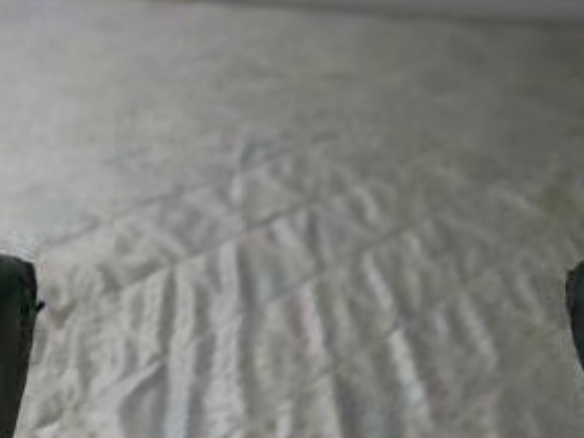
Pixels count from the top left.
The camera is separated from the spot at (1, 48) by 1123 millimeters.
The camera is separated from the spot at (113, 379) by 619 millimeters.
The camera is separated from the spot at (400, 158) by 971 millimeters.
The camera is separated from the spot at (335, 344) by 683 millimeters.
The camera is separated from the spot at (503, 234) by 857 millimeters.
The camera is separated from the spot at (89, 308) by 684 millimeters.
